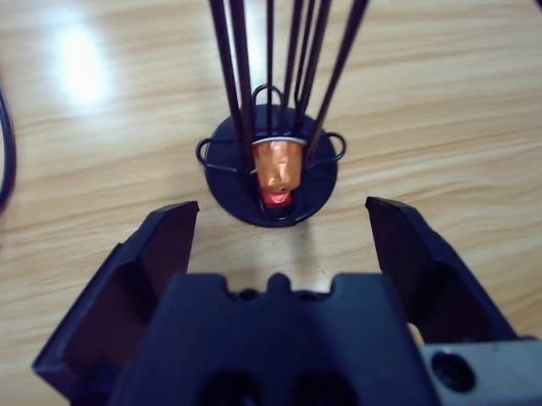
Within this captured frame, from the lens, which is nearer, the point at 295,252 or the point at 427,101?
the point at 295,252

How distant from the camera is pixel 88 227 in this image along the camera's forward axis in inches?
7.42

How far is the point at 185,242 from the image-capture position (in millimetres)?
109

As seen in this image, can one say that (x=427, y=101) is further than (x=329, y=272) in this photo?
Yes

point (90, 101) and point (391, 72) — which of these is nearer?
point (90, 101)

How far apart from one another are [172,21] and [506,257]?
37.8cm

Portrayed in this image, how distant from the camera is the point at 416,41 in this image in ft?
0.87

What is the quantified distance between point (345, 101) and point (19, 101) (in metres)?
0.29

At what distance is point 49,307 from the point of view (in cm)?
17.2

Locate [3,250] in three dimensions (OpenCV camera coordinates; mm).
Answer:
(-203, 26, 179)

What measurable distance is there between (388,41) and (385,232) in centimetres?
25.3

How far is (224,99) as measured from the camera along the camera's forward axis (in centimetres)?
22.6

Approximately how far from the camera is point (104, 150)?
0.672ft

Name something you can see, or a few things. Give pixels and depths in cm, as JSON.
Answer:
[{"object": "black capsule stand", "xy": [271, 174], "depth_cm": 13.5}]

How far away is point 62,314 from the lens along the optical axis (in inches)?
6.75

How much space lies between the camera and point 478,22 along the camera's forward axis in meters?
0.28

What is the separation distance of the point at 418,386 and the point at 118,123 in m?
0.26

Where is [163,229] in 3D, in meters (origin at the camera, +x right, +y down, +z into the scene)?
(-0.041, 0.005, 0.089)
